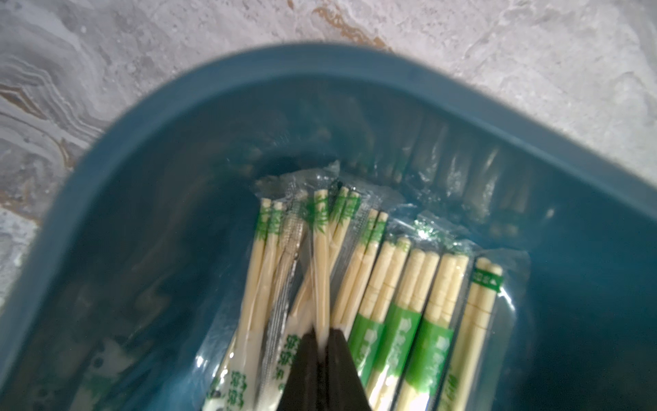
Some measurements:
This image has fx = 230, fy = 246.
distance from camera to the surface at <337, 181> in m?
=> 0.098 m
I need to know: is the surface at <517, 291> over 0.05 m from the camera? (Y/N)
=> Y
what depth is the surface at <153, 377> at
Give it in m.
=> 0.091 m
